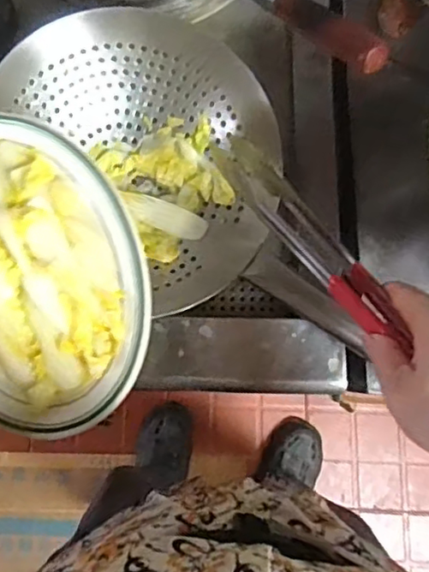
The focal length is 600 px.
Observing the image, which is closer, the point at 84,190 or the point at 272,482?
the point at 84,190

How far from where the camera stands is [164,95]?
61.0 centimetres

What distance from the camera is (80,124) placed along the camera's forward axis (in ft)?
1.993

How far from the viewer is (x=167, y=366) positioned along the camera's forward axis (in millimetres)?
577

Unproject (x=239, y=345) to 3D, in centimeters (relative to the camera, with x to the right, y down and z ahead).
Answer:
(2.2, 5.6, 58.8)

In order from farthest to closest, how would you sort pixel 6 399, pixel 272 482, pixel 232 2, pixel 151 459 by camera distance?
pixel 151 459, pixel 232 2, pixel 272 482, pixel 6 399

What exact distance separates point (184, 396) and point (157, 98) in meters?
0.797

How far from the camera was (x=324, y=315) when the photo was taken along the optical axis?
1.816ft

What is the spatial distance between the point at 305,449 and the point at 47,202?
3.183ft

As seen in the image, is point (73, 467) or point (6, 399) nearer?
point (6, 399)

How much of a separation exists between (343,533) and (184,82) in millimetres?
430

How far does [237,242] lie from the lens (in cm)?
59.5

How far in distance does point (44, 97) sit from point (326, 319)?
1.136 ft

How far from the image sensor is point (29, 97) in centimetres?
56.3

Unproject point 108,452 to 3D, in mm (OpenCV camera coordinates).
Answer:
(-228, 351, 1285)

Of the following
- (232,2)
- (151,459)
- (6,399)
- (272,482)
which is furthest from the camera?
(151,459)

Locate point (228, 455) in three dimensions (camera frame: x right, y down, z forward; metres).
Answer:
(0.025, 0.357, 1.320)

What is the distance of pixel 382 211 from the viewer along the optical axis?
24.05 inches

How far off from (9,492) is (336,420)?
713 millimetres

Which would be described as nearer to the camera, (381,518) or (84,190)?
(84,190)

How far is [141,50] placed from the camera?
586 mm

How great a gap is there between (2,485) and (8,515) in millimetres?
61

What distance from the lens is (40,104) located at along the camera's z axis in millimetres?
573
